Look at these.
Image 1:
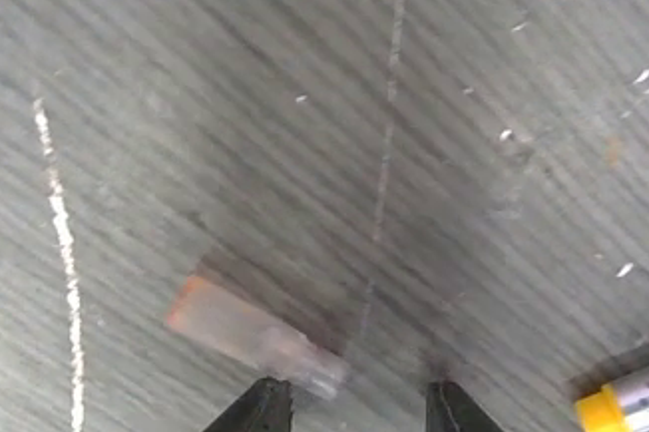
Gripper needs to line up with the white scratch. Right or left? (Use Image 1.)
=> Left
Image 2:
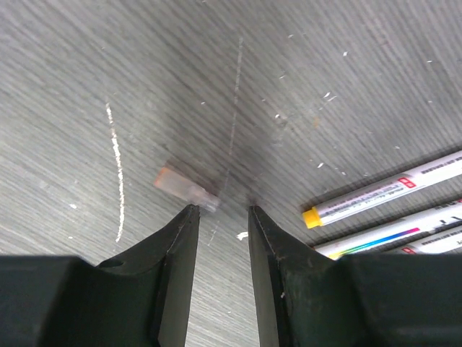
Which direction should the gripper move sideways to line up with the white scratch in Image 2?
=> Left
